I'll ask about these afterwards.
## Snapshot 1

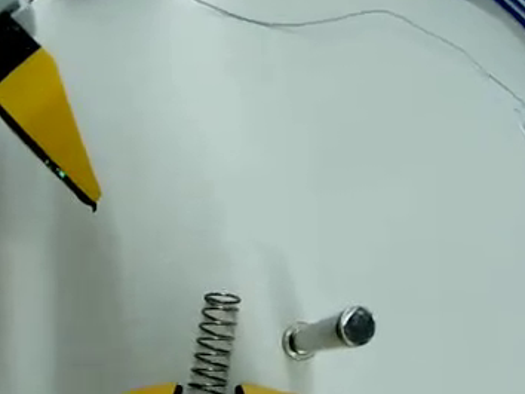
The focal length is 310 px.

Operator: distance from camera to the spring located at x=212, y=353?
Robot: about 117 millimeters
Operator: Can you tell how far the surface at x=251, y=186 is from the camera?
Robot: about 162 millimeters
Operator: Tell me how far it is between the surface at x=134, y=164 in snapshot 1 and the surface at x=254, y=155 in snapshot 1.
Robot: about 66 millimeters
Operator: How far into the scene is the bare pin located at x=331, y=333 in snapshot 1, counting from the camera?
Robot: about 81 millimeters
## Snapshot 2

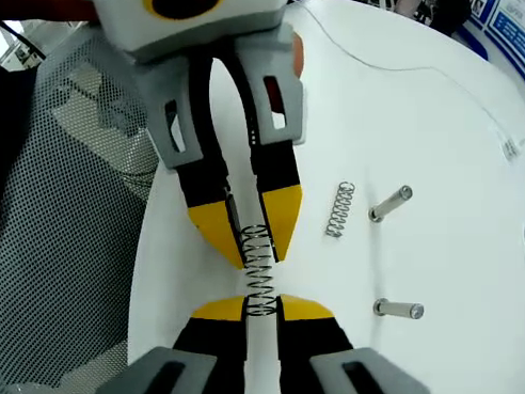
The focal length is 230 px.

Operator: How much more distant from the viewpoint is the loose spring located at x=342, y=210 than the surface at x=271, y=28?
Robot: about 115 millimeters
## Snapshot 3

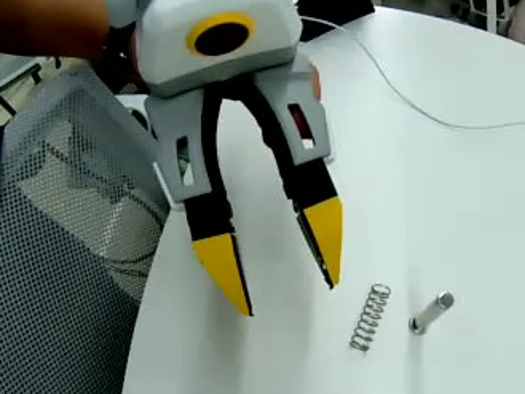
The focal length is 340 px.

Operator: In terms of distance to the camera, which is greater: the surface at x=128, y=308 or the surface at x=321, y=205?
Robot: the surface at x=128, y=308
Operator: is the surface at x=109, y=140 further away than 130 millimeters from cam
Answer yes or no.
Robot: yes
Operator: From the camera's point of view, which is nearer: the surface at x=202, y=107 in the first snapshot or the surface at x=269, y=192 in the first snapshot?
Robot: the surface at x=269, y=192 in the first snapshot
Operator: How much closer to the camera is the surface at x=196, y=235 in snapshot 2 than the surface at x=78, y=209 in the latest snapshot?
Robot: 81 millimeters
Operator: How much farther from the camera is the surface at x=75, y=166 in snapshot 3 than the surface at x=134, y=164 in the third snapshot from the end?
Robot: 113 millimeters
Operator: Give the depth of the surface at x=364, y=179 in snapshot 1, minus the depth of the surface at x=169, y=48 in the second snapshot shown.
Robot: 96 millimeters
